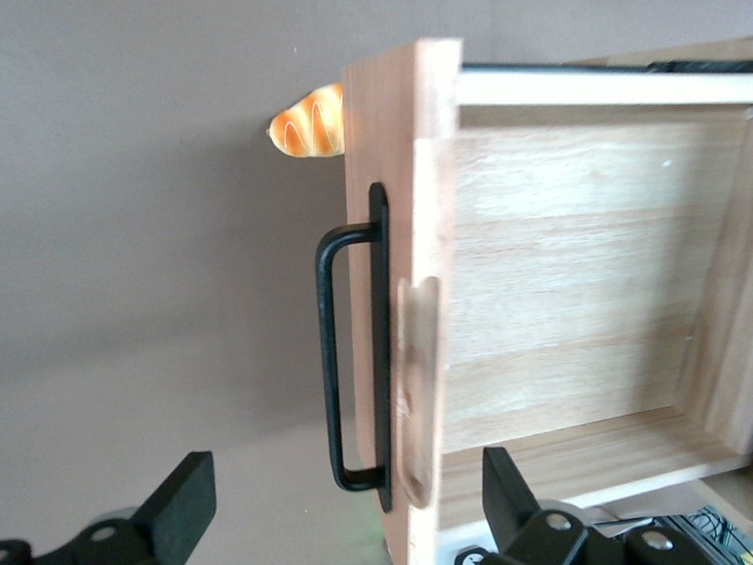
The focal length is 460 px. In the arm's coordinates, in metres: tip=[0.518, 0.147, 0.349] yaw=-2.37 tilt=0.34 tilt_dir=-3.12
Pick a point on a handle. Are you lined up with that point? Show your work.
Handle: at (332, 352)
Going straight down, the gripper lands at: (316, 334)
Gap right in the image: about 0.008 m
Gap up in the image: about -0.012 m
Image right, in the arm's axes = (cos(yaw), sin(yaw)) = (cos(-2.37), sin(-2.37)) = (-0.717, -0.697)
Image up, in the arm's axes = (-sin(yaw), cos(yaw)) = (0.697, -0.717)
Move = gap right * image right + gap up * image up = 0.008 * (-0.717, -0.697) + (-0.012) * (0.697, -0.717) = (-0.014, 0.003) m
New position = tip + move = (0.518, 0.147) + (-0.014, 0.003) = (0.504, 0.150) m
Length of the move = sqrt((-0.014)^2 + 0.003^2) = 0.014 m
Lined up (within 0.02 m)? 0.014 < 0.02, so yes
